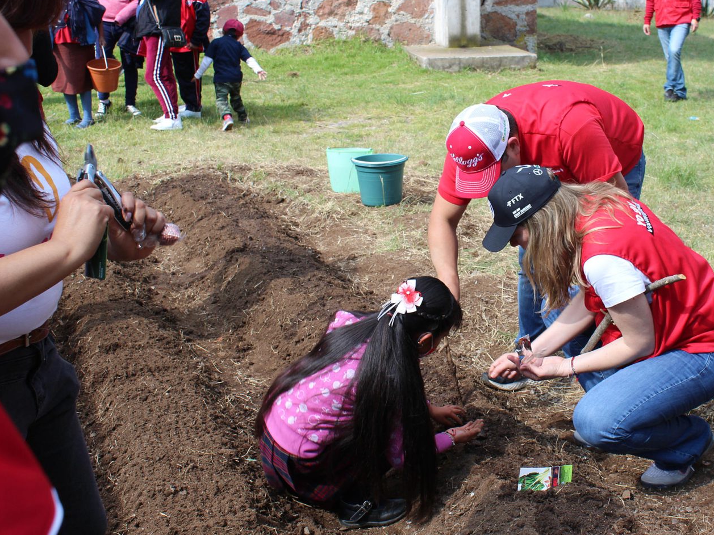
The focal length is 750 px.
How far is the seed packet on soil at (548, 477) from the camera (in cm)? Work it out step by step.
Endpoints: (518, 480), (572, 477)
True size ~ 20.7 cm
Size in the image = sqrt((572 - 518)**2 + (480 - 477)**2) = 54 px
Depth = focal length * true size / size in the image = 750 * 20.7 / 54 = 287.5 cm
